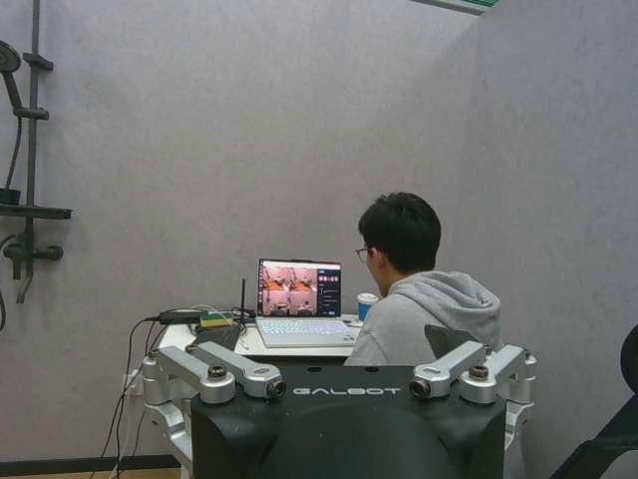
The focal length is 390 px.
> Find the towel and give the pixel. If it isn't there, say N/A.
N/A
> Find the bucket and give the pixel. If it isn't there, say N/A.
N/A
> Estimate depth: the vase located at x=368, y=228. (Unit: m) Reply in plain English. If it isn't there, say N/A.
N/A
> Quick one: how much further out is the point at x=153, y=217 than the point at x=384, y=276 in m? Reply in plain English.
Something like 0.66 m.
